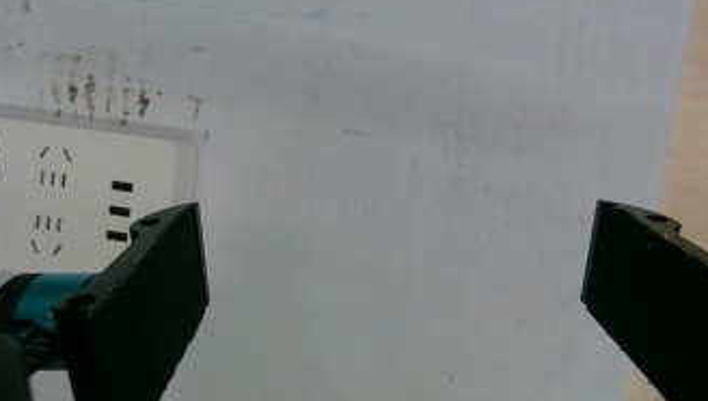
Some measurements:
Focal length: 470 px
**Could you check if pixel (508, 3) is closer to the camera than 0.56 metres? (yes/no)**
Yes.

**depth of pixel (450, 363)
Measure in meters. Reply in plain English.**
Pixel (450, 363) has a depth from the camera of 0.280 metres.

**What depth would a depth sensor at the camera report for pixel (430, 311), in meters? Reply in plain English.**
Measured from the camera, pixel (430, 311) is 0.279 metres away.

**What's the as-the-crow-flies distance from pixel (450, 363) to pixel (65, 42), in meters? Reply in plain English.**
Pixel (450, 363) and pixel (65, 42) are 0.304 metres apart.

